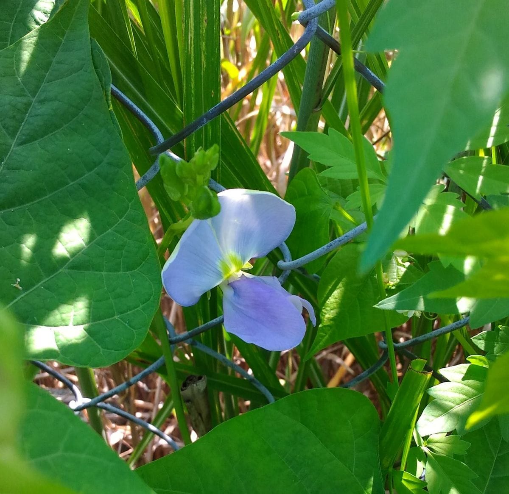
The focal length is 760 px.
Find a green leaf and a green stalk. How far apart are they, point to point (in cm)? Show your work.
Green leaf: pixel (348, 302), depth ≈ 22.6 cm
Green stalk: pixel (172, 377), depth ≈ 22.2 cm
Offset in the image plane ≈ 5.6 cm
Depth offset = 22.6 - 22.2 = 0.4 cm
Total distance = sqrt(offset in the image plane^2 + depth offset^2) = sqrt(5.6^2 + 0.4^2) = 5.6 cm
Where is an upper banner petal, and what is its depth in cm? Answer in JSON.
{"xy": [193, 264], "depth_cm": 18.5}
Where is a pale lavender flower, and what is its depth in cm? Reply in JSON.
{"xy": [227, 263], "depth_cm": 19.3}
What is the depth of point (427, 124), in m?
0.12
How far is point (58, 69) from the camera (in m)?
0.19
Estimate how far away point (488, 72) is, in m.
0.13
